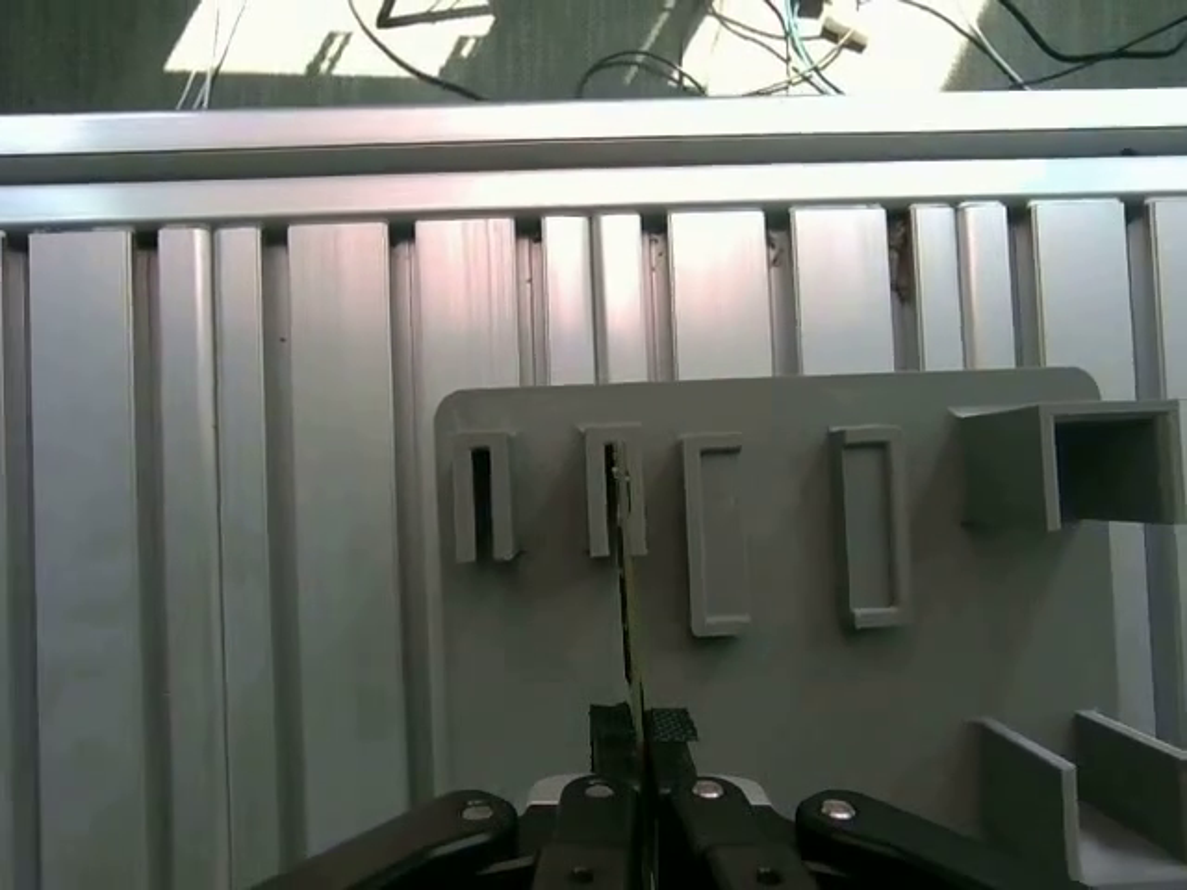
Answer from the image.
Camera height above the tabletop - 23 cm
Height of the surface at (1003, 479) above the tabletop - 3 cm
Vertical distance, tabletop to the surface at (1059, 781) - 4 cm
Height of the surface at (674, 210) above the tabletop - 0 cm
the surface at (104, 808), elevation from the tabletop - 0 cm
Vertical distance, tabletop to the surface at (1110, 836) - 3 cm
